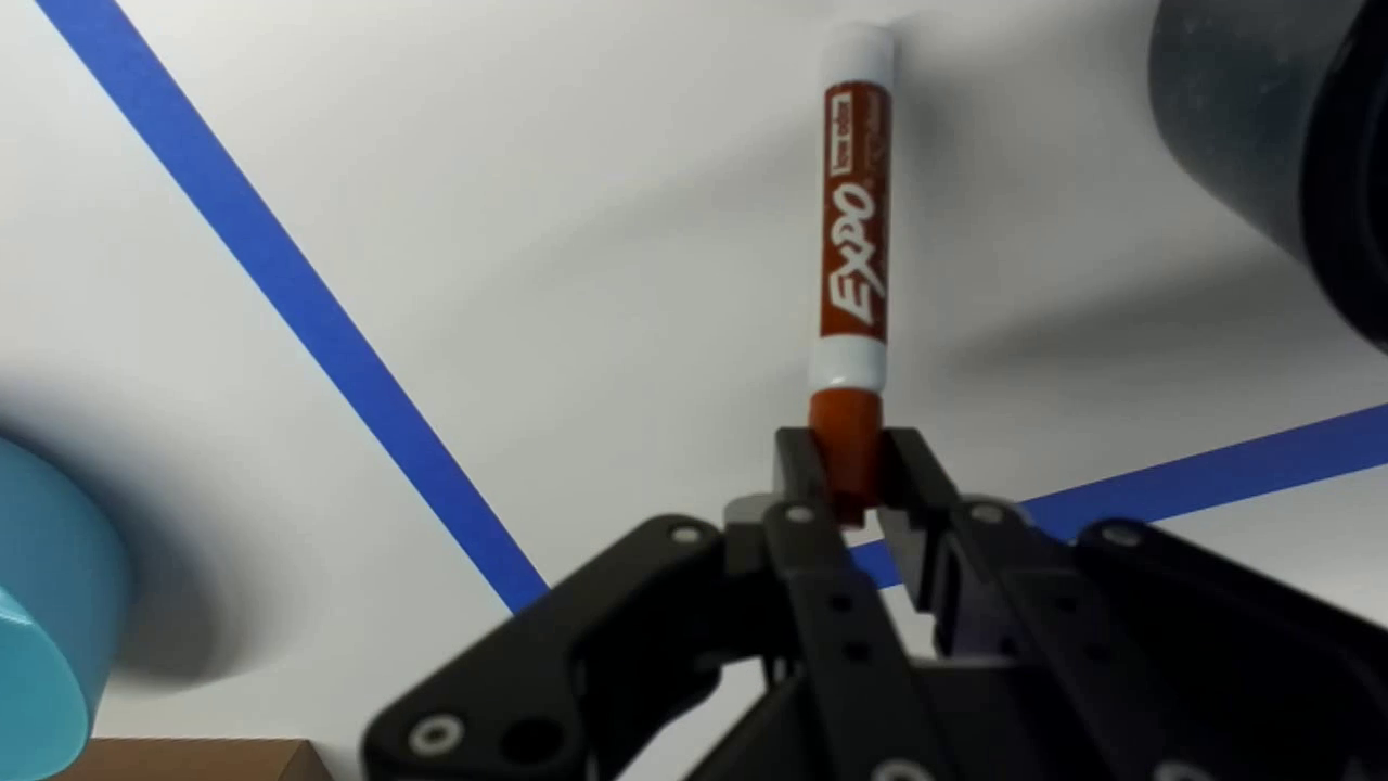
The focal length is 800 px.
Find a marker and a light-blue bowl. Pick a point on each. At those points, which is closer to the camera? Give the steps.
Marker: at (855, 158), depth ≈ 18.2 cm
Light-blue bowl: at (65, 565), depth ≈ 30.4 cm
Depths: 18.2 < 30.4
Closer to the camera: marker
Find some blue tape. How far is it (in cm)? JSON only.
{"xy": [108, 55], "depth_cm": 24.0}
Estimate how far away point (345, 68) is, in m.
0.234
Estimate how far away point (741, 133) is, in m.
0.229
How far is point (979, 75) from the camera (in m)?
0.214
